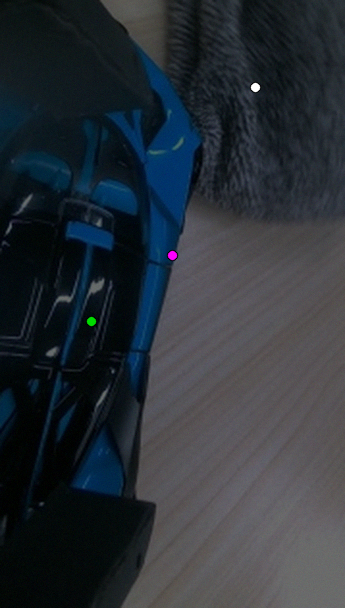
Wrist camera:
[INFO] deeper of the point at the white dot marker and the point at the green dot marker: the point at the white dot marker
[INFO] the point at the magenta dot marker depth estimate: 4.7 inches
